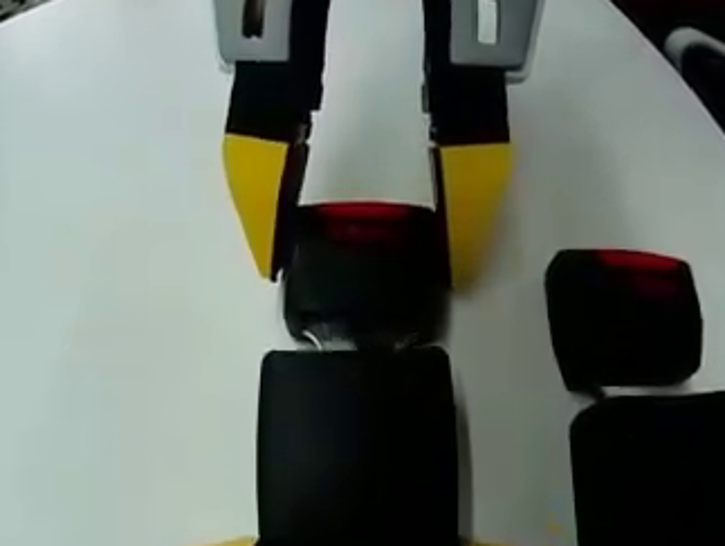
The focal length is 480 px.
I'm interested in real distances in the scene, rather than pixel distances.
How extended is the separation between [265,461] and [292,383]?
0.021m

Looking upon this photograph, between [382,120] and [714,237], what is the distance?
174 mm

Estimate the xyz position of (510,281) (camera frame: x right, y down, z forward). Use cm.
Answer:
(5.5, 0.3, 17.0)

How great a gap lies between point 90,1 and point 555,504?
61.6cm

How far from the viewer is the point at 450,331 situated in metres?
0.159

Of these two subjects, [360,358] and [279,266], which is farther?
[279,266]

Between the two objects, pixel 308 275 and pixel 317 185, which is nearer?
pixel 308 275

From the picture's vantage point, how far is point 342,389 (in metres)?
0.115

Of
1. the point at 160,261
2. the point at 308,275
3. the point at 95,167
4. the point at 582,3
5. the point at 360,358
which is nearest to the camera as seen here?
the point at 360,358

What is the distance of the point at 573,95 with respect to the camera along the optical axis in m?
0.247

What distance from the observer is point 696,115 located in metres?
0.249

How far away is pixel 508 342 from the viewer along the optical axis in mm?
156

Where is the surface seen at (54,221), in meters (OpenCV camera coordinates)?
(-0.148, -0.028, 0.197)

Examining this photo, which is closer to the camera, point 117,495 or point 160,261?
point 117,495

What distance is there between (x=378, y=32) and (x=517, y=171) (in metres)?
0.153

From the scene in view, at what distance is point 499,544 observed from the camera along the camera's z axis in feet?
0.385

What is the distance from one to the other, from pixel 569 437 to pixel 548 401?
0.014 meters

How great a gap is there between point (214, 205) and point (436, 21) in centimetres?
11.8

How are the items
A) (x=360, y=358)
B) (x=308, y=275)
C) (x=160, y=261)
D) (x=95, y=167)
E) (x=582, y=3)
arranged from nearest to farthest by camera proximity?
1. (x=360, y=358)
2. (x=308, y=275)
3. (x=160, y=261)
4. (x=95, y=167)
5. (x=582, y=3)

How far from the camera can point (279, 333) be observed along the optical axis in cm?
15.9

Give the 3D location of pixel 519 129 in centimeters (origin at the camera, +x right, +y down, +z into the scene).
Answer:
(7.9, -7.4, 22.5)

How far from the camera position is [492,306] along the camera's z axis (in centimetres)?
16.4

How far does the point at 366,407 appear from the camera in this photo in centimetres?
11.3
